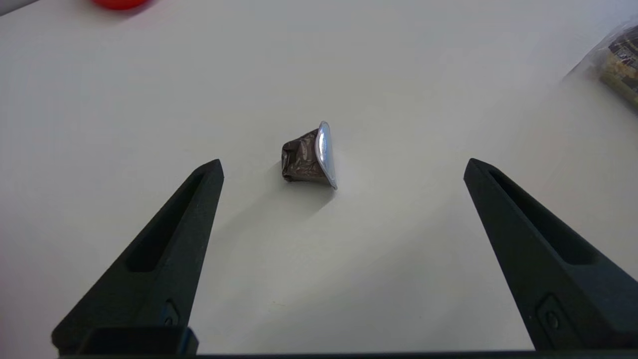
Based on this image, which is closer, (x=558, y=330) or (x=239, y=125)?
(x=558, y=330)

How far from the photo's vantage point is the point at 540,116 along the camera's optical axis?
0.21 metres

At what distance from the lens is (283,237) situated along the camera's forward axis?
169 mm

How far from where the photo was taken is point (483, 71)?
22.1cm

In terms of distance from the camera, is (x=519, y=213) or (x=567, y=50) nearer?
(x=519, y=213)

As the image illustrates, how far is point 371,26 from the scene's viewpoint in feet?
0.75

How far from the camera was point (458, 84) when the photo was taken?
0.21 meters

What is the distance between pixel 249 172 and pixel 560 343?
0.15m

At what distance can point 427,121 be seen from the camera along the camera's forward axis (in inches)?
7.97

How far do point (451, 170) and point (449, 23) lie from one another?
0.12 meters

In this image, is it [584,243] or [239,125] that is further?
[239,125]

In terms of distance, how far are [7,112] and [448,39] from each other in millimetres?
285

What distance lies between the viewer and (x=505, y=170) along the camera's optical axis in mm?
193

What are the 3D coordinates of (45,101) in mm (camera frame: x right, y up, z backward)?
(-167, 49, -191)

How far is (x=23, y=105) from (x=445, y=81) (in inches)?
10.32

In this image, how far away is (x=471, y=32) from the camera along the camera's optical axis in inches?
9.24

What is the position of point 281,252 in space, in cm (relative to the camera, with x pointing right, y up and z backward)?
(-2.2, -3.5, -16.7)
